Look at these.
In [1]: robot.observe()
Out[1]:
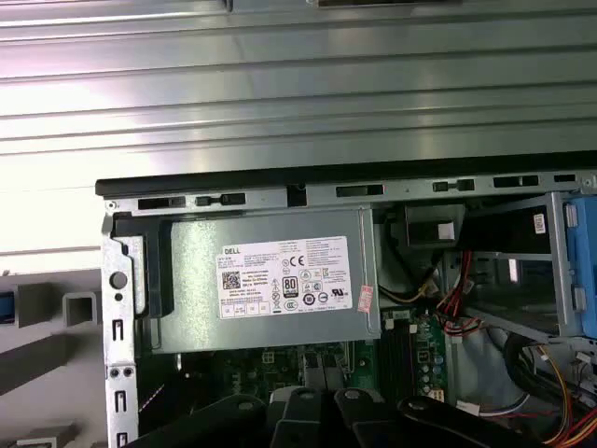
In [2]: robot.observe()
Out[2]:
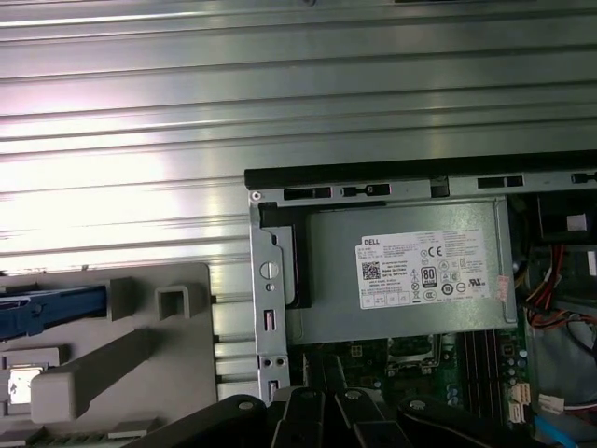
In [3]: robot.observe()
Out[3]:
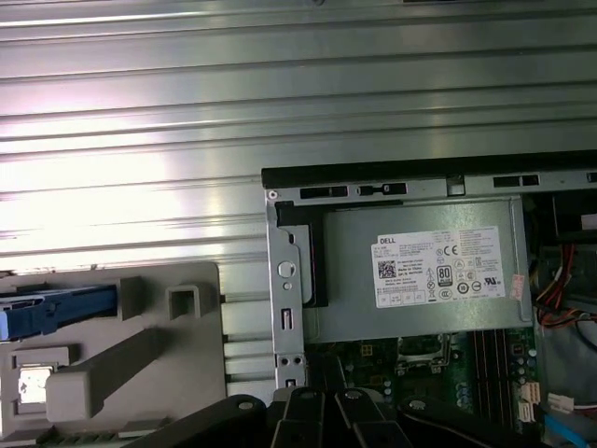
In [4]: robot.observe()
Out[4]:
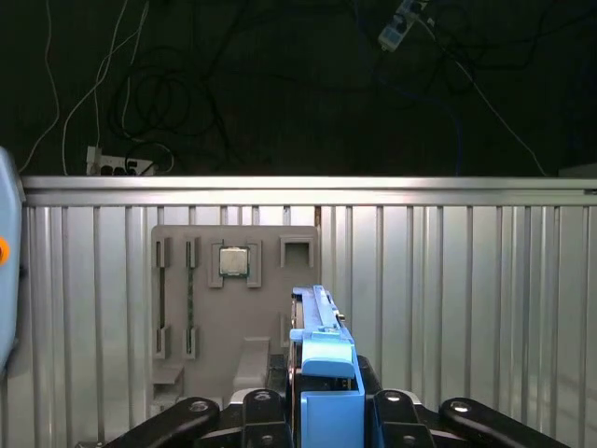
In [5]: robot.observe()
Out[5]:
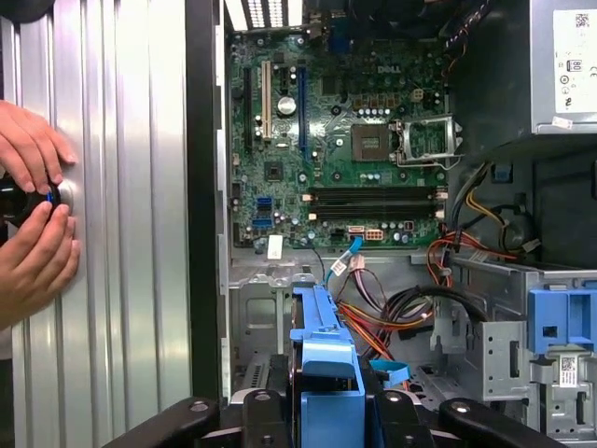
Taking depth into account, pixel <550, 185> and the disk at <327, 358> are 0.392 metres apart.
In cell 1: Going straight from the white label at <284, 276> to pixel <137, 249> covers 0.084 metres.
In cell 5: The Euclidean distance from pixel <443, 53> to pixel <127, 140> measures 0.382 metres.
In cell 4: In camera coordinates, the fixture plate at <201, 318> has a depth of 0.461 metres.
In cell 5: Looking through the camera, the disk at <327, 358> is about 0.126 metres away.
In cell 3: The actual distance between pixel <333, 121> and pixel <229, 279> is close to 0.195 metres.
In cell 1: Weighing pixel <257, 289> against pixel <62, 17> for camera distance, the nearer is pixel <257, 289>.
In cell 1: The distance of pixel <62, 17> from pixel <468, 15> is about 0.434 metres.
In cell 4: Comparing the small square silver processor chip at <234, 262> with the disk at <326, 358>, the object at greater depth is the small square silver processor chip.
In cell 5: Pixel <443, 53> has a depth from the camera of 0.417 metres.
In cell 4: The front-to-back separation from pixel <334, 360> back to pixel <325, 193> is 0.346 metres.
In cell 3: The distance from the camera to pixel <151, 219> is 0.376 metres.
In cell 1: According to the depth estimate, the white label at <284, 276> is 0.216 metres from the camera.
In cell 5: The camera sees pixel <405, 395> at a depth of 0.112 metres.
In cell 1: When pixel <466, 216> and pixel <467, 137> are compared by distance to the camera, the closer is pixel <466, 216>.
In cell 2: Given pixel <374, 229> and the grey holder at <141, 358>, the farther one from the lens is the grey holder at <141, 358>.
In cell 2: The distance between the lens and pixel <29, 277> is 0.367 metres.
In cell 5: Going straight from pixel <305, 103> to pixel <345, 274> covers 0.201 metres.
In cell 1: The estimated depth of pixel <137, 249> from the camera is 0.203 metres.
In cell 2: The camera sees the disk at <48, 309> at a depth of 0.254 metres.
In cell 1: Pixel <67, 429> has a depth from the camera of 0.348 metres.
